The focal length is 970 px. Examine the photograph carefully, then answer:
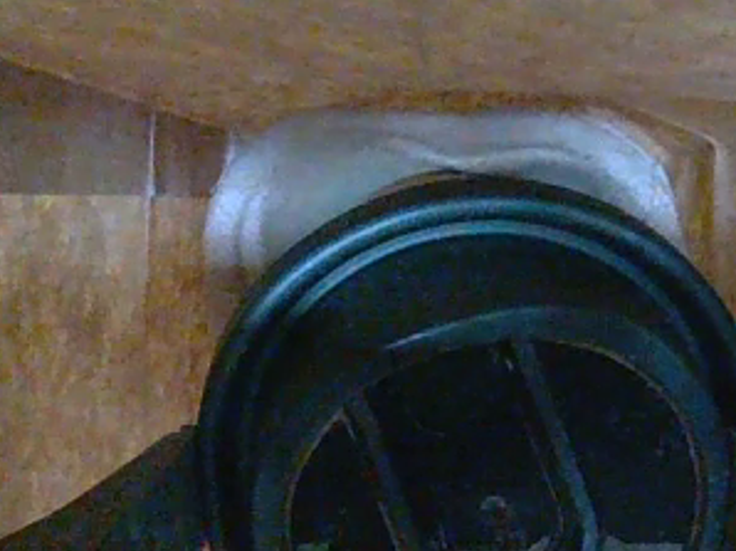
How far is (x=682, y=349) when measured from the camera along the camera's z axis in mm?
129

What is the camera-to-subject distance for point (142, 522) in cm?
11.5

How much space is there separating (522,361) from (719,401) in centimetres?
3.4

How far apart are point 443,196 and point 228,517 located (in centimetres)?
5.5

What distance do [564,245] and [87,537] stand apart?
72 mm

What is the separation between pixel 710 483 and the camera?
0.419 ft

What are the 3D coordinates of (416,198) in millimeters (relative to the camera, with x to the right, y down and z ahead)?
(7, -11, 135)

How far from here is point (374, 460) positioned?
12.9 cm

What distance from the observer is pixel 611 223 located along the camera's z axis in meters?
0.133

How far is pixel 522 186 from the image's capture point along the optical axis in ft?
0.450

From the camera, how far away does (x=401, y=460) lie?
12.9 centimetres

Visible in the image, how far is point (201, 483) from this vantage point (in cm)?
13.8

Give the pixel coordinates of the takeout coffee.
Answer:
(477, 468)

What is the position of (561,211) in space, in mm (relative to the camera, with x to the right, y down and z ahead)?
(27, -9, 133)
